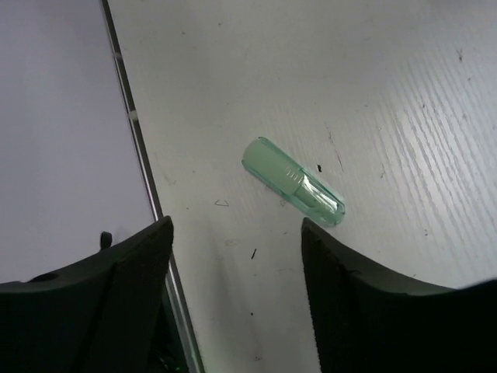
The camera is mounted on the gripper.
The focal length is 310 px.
the mint-green capsule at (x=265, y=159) distance along gripper axis:
7.8 cm
hand lateral shift for the mint-green capsule:
1.8 cm right
